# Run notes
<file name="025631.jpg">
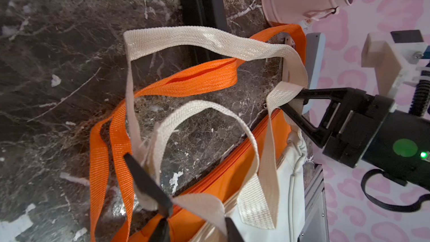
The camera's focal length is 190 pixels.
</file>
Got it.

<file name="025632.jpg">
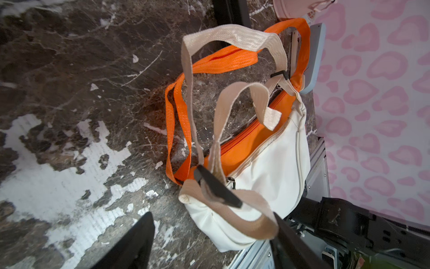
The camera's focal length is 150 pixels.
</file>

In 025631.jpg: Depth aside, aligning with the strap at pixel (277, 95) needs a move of 10.1 centimetres right and 0.6 centimetres up.
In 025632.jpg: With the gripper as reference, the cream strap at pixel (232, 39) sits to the right.
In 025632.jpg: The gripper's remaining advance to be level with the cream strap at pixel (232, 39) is 14.4 centimetres.
